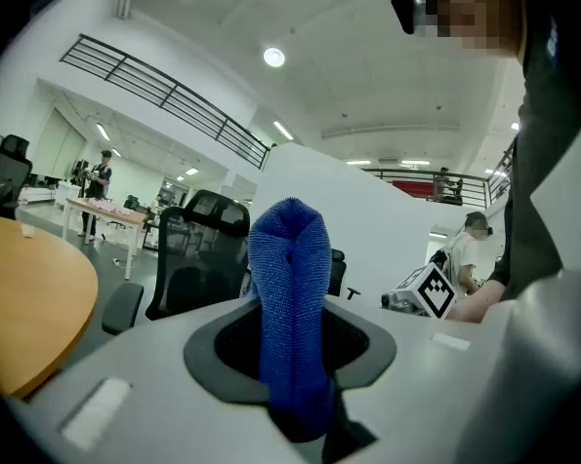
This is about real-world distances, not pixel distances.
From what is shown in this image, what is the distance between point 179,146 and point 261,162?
7.467ft

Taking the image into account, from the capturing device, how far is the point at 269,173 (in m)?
3.739

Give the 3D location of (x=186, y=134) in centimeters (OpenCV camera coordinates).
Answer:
(-223.8, -210.9, 238.3)

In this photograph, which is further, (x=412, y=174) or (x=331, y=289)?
(x=412, y=174)

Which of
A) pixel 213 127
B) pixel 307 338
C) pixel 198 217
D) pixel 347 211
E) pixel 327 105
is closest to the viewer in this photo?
pixel 307 338

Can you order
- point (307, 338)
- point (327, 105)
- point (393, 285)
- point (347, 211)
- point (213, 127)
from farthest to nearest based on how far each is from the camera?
point (327, 105), point (213, 127), point (347, 211), point (393, 285), point (307, 338)

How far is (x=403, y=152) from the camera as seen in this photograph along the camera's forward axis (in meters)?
4.643

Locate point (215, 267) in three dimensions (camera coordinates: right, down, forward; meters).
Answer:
(-0.387, 0.188, 0.701)

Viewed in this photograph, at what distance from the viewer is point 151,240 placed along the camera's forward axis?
2.543 meters

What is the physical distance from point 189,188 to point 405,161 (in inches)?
378.45

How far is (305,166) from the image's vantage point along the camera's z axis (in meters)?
3.089

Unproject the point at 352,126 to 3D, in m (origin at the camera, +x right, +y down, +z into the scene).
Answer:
(2.349, -3.911, 4.477)

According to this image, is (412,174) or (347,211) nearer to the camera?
(347,211)

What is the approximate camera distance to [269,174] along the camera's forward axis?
3.726 meters

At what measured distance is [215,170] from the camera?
3.589m

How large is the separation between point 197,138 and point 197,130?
21.8 centimetres

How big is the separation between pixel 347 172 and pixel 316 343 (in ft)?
9.387

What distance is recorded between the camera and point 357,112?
3.807m

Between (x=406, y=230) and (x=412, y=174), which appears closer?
(x=406, y=230)

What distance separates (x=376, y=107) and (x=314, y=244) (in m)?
5.755

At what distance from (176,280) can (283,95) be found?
219.29 inches

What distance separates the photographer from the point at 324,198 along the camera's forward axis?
2636 mm

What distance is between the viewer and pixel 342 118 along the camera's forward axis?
4.275 metres
